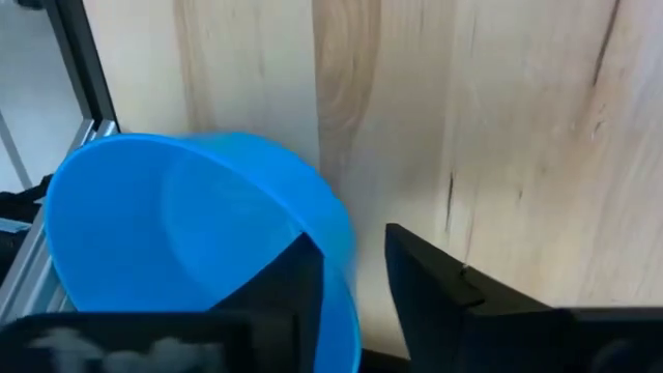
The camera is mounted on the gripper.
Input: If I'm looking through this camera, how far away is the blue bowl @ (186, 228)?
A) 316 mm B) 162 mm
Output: B
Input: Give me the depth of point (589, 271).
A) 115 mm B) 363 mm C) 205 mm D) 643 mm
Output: A
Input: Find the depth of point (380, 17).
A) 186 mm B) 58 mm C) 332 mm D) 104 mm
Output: D
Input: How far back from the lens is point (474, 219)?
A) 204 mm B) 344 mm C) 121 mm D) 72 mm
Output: C
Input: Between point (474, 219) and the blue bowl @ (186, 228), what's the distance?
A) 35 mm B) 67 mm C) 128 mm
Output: C
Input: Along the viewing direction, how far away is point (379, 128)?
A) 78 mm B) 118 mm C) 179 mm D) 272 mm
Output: B
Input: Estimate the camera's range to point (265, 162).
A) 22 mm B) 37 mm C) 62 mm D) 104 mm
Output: D
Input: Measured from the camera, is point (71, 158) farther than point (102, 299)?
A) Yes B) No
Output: B
